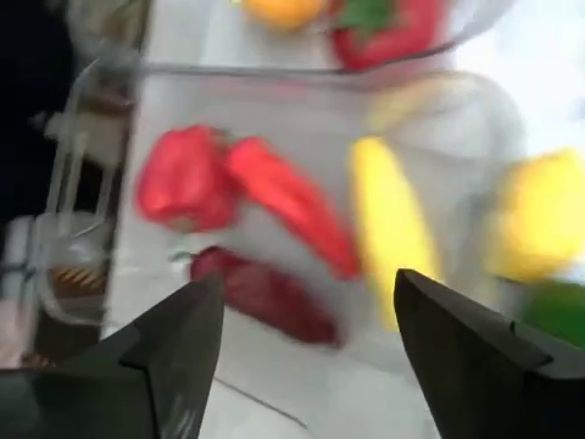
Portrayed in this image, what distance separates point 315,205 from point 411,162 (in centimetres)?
7.4

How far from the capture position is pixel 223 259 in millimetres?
304

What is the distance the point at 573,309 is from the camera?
0.186m

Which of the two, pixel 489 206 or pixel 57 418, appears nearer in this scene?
pixel 57 418

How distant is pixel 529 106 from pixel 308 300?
0.183 m

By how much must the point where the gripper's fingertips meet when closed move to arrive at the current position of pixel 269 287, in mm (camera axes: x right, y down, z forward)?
(-21, 27, 167)

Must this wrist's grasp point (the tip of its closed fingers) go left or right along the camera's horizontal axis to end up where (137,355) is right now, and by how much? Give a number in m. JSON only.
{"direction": "left", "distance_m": 0.030}

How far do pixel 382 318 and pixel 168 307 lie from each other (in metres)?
0.221

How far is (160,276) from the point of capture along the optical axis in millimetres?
367

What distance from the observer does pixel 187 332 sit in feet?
0.240

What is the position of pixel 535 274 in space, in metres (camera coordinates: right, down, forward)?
(0.126, 0.029, 0.212)

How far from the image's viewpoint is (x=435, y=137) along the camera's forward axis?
10.72 inches

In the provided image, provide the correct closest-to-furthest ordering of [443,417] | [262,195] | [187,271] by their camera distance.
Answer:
[443,417] < [262,195] < [187,271]

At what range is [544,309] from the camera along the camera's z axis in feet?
0.675

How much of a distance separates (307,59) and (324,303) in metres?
0.192

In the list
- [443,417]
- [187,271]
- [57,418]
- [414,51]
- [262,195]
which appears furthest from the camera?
[187,271]

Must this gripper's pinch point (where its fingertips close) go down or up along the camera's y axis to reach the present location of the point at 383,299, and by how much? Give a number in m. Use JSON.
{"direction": "down", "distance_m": 0.028}

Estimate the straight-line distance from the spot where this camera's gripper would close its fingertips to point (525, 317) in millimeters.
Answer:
168

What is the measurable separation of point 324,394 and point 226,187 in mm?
170

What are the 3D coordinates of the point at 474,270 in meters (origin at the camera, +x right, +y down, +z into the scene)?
(0.114, 0.032, 0.254)

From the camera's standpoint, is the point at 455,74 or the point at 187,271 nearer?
the point at 455,74

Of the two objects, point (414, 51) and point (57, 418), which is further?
point (414, 51)

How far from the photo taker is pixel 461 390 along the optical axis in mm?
77

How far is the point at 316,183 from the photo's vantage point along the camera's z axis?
30.7cm

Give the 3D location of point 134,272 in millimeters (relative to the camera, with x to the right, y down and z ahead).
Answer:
(-156, 52, 383)

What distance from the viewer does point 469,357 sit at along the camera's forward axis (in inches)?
2.91

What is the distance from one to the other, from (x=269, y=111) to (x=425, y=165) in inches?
5.28
